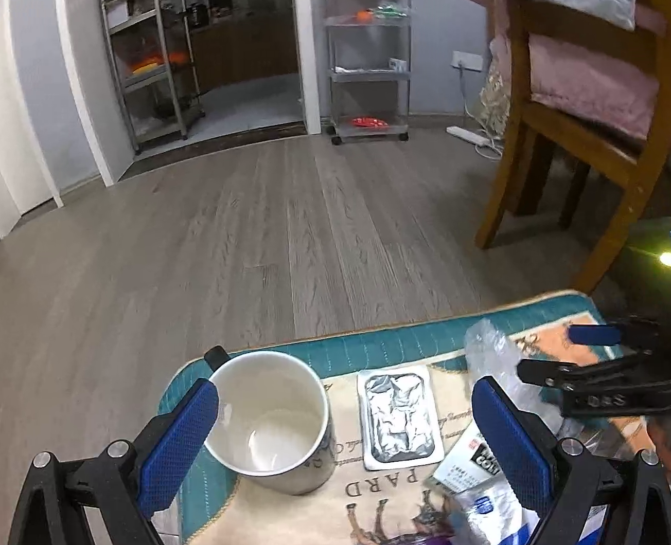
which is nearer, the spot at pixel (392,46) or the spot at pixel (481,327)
The spot at pixel (481,327).
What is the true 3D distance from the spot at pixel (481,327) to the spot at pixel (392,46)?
Approximately 1.396 meters.
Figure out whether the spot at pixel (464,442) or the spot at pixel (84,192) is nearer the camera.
The spot at pixel (464,442).
